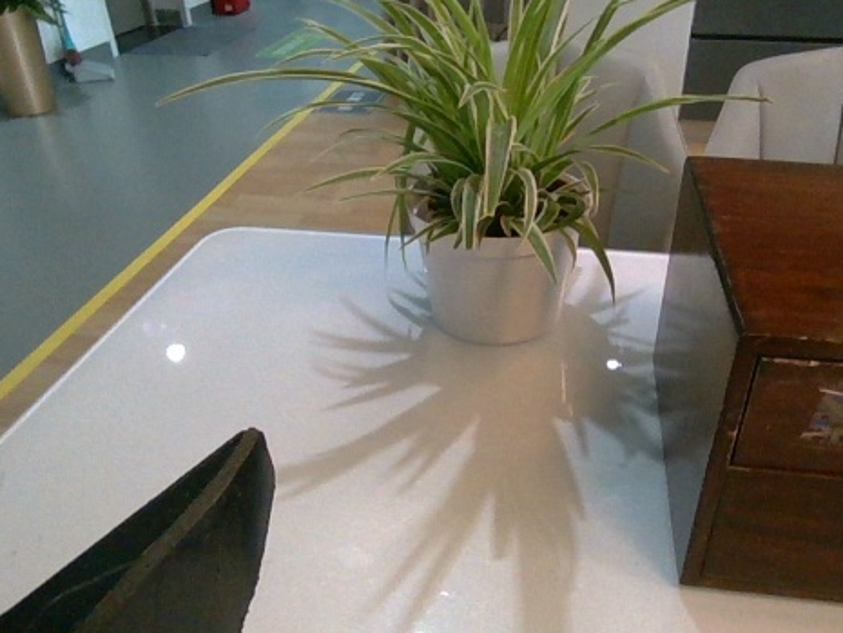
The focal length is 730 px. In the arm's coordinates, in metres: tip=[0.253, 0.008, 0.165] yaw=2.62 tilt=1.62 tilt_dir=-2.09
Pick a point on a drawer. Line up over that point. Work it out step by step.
Drawer: pixel (814, 412)
Where the gripper would land: below the image
Offset right in the image ~ 0.171 m
Offset up in the image ~ 0.236 m
Image right, in the arm's axes = (cos(yaw), sin(yaw)) = (cos(2.62), sin(2.62)) = (-0.867, 0.498)
Image up, in the arm's axes = (-sin(yaw), cos(yaw)) = (-0.498, -0.867)
Move = offset right * image right + offset up * image up = 0.171 * (-0.867, 0.498) + 0.236 * (-0.498, -0.867) = (-0.266, -0.119) m
New position = tip + move = (0.253, 0.008) + (-0.266, -0.119) = (-0.013, -0.111) m
Distance to move = sqrt((-0.266)**2 + (-0.119)**2) = 0.291 m
Already lined up (within 0.02 m)? 0.291 >= 0.02, so no
